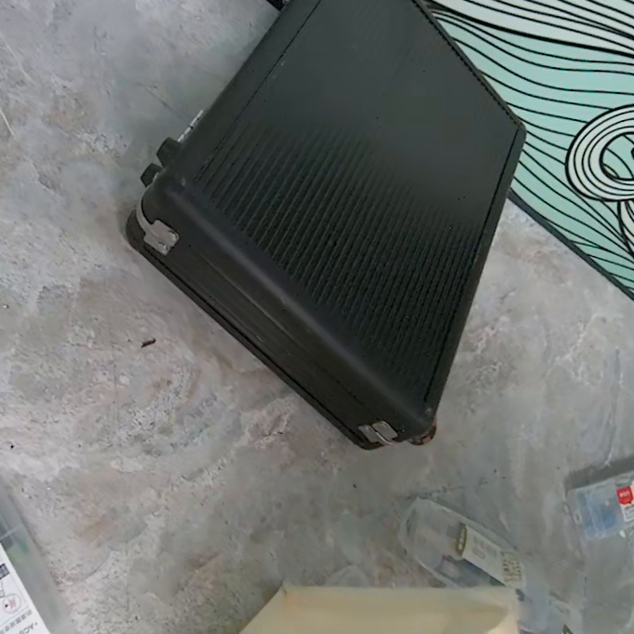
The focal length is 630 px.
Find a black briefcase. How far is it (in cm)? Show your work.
Location: (316, 213)
Edge pixels: (234, 78), (475, 289)
Span in pixels = √((475 - 234)² + (289 - 78)²) = 320 px
Actual span ≈ 20.3 cm
Distance from the camera = focal length · actual span / span in pixels = 630 · 20.3 / 320 = 40.0 cm
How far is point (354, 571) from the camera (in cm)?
40.0
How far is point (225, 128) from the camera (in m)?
0.35
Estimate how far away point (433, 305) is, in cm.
40.3
